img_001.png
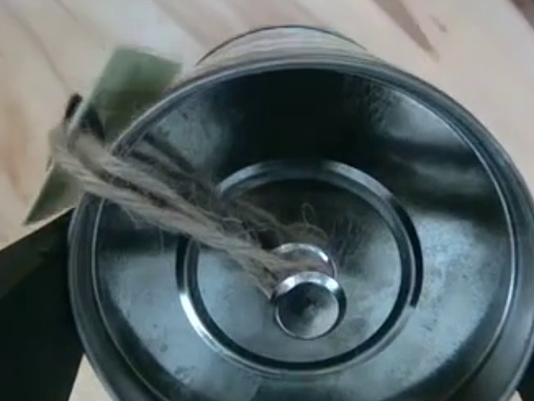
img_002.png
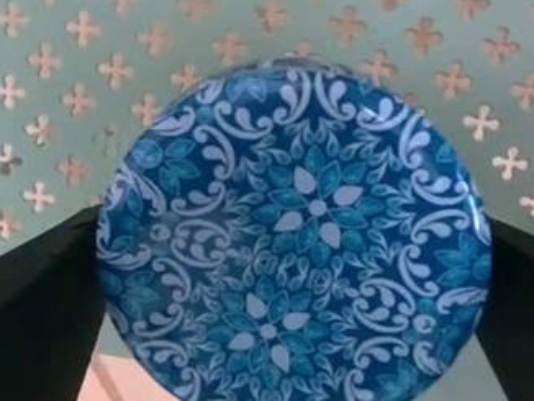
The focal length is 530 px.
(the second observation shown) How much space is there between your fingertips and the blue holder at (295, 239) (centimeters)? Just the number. 1.7
